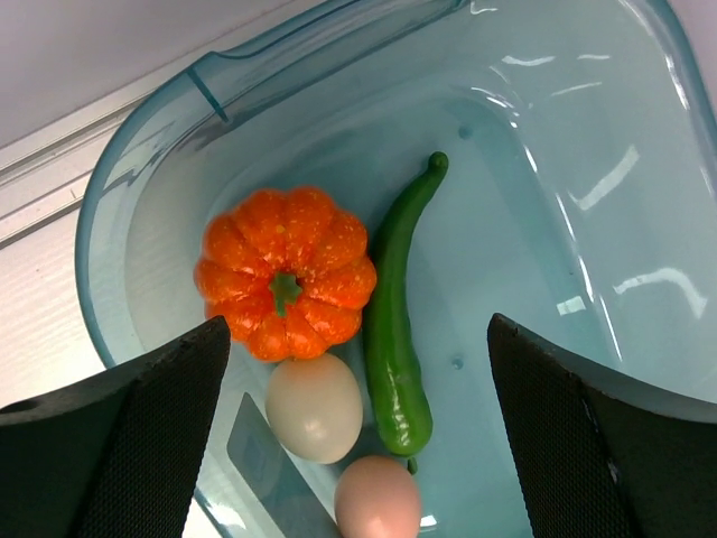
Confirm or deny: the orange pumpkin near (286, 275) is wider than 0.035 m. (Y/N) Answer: Y.
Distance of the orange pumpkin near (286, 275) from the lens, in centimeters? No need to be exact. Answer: 18 cm.
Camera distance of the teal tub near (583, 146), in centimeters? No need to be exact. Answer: 25 cm.
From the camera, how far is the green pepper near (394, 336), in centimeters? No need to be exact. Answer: 22 cm.
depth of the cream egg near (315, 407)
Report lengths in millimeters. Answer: 201 mm.
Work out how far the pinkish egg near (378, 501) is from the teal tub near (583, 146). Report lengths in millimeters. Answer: 225 mm.
